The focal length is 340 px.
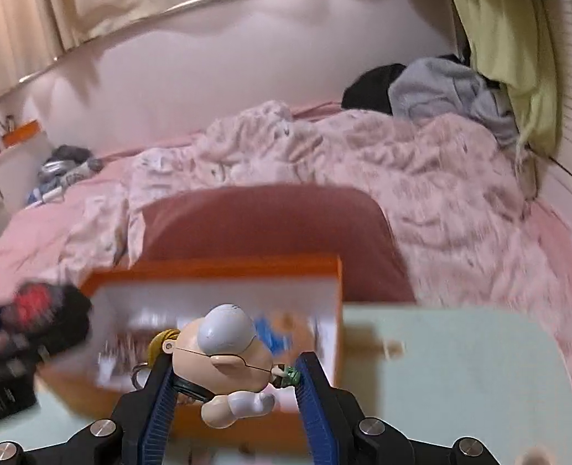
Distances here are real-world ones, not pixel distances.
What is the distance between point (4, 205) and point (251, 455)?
147.8 centimetres

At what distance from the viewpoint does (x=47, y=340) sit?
0.417ft

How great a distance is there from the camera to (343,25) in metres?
1.066

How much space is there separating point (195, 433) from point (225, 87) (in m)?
1.254

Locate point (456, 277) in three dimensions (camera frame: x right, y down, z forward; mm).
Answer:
(243, 55, 439)

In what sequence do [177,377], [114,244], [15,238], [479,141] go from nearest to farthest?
[177,377] < [114,244] < [479,141] < [15,238]

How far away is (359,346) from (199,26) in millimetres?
1260

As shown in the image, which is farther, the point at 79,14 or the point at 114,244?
the point at 79,14

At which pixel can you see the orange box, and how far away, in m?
[214, 269], 0.274 m

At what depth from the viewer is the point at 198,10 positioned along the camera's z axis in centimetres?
105.8

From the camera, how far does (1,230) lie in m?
1.131

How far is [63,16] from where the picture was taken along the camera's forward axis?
3.150 ft

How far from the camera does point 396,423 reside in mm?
197

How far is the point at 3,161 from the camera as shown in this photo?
1.061m

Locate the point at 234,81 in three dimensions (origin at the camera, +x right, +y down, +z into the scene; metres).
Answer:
(-0.179, -0.583, 1.211)

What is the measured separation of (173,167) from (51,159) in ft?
2.653

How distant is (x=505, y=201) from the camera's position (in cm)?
60.8
